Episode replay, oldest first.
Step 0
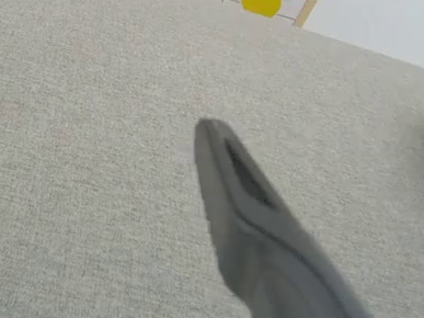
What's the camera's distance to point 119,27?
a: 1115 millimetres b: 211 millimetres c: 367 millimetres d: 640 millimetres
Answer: c
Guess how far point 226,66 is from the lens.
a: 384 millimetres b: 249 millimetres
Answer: a
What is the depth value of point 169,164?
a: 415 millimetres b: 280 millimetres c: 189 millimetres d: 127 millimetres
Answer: b
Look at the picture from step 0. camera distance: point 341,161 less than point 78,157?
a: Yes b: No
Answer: b
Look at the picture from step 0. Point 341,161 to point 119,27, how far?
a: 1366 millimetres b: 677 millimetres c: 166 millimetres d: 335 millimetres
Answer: c
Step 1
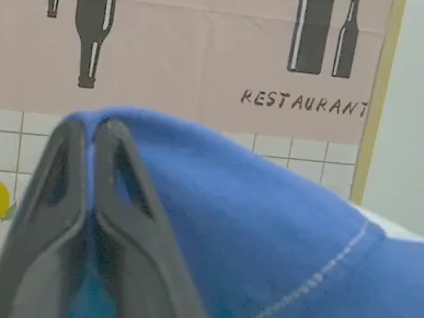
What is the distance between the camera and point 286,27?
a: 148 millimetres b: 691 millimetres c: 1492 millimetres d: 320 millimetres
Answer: b
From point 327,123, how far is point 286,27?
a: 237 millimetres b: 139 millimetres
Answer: b
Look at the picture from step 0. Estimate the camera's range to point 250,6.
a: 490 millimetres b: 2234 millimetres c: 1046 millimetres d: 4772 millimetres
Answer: c
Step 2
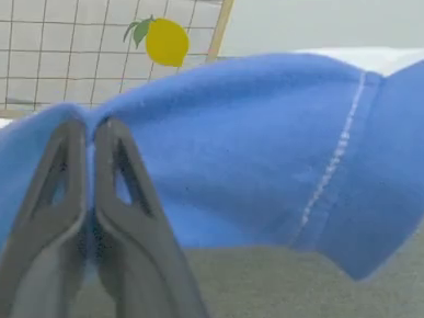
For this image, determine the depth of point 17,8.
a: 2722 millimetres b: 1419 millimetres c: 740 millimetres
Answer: c
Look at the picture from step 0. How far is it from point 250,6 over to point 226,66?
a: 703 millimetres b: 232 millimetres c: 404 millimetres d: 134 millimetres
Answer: a
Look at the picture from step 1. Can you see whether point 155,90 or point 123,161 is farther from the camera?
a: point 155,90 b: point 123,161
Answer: a
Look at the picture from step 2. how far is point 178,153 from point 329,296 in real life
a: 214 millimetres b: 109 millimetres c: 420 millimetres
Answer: a
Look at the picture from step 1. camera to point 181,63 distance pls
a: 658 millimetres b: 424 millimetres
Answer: a
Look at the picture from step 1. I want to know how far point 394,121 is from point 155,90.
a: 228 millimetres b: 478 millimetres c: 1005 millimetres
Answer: b
